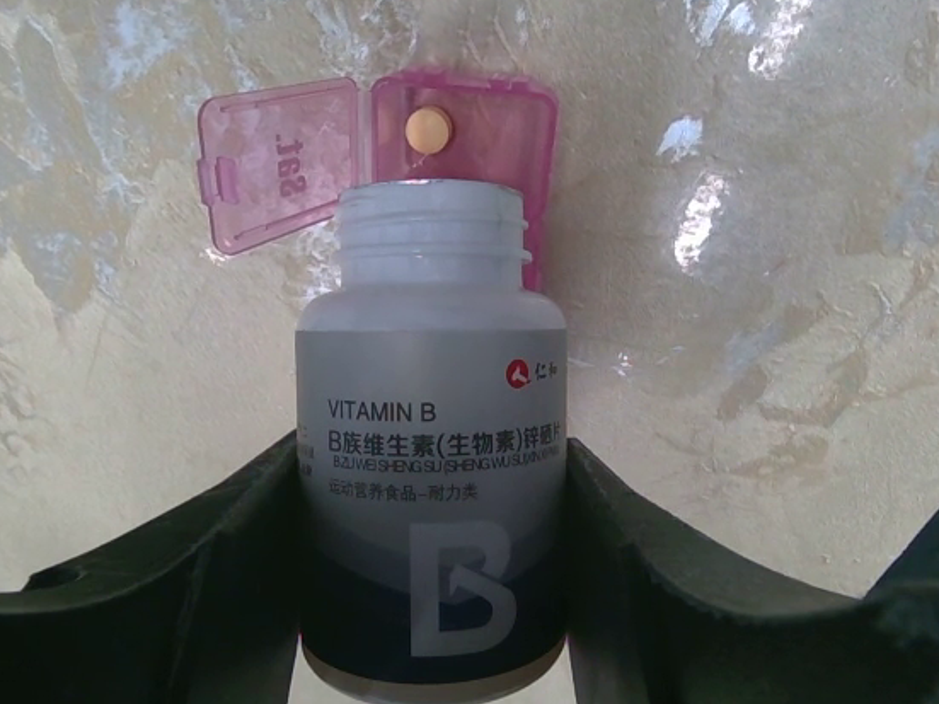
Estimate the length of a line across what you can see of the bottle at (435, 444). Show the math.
Actual size ~ 4.6 cm
Endpoints: (299, 444), (564, 444)
Apparent size = 564 - 299 = 265 px
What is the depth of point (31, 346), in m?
0.21
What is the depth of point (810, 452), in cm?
18.5
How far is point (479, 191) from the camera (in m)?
0.11
